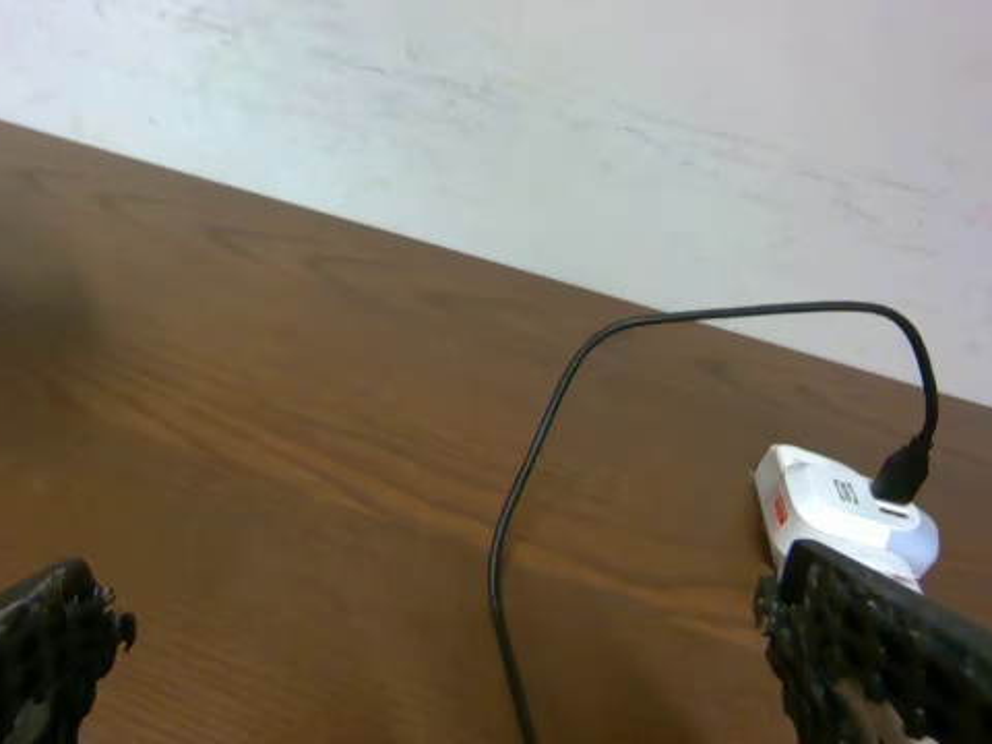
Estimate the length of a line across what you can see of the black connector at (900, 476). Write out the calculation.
Actual size ≈ 3.3 cm
Edges: (886, 502), (922, 441)
Apparent size = sqrt((922 - 886)^2 + (502 - 441)^2) = 71 px
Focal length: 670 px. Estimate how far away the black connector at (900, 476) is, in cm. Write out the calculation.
Depth = focal length * actual size / apparent size = 670 * 3.3 / 71 = 31.1 cm
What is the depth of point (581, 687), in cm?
27.1
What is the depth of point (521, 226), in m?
0.602
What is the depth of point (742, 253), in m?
0.564
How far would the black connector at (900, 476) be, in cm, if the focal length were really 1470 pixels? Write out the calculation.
Depth = focal length * actual size / apparent size = 1470 * 3.3 / 71 = 68.3 cm
